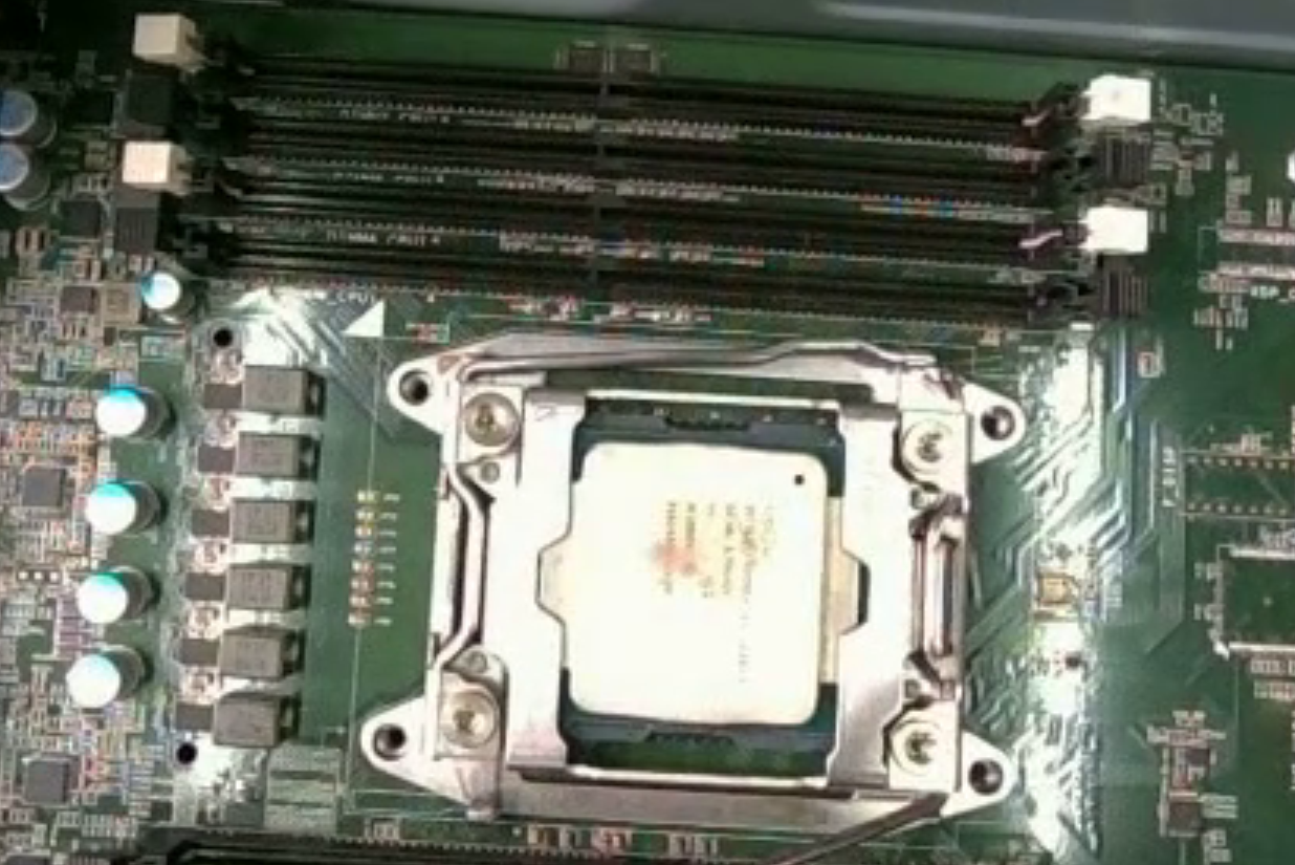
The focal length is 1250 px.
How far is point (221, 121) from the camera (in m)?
0.196
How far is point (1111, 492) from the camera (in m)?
0.202
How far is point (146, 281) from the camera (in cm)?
19.4
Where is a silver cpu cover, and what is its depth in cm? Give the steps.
Pixel: (696, 577)
Edges: (436, 575), (967, 591)
Size in the image = sqrt((967 - 436)^2 + (591 - 575)^2) = 531 px
Actual size: about 8.3 cm
Depth = focal length * actual size / size in the image = 1250 * 8.3 / 531 = 19.5 cm
